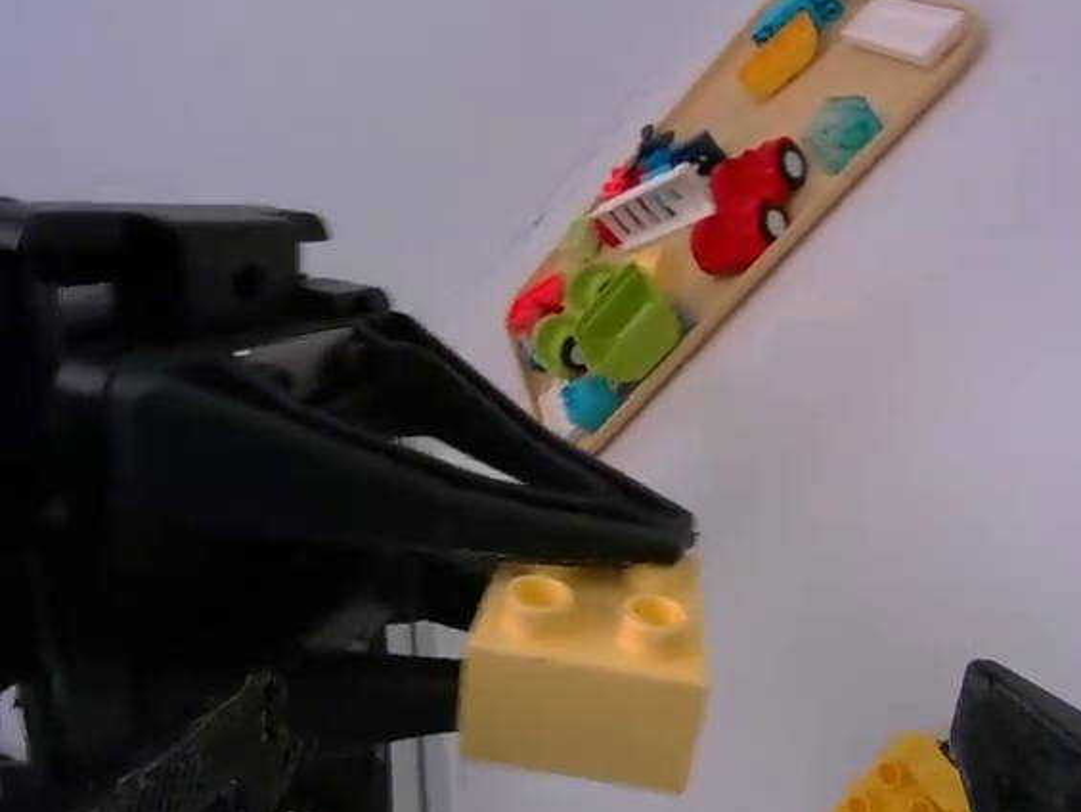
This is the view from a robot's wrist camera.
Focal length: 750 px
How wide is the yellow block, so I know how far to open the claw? roughly 0.032 meters
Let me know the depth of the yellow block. Close to 0.098 meters.
